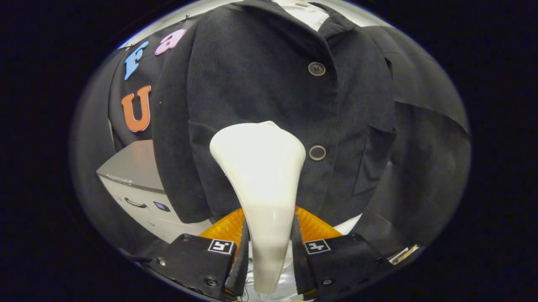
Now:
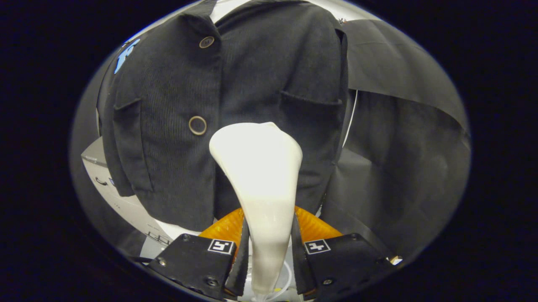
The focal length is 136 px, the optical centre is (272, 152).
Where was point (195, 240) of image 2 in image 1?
on the gripper
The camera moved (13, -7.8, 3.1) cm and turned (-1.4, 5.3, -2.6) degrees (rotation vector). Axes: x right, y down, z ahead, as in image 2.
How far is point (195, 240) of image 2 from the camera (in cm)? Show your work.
In image 1: it moves with the camera, so can't triangulate
Depth: about 5.7 cm
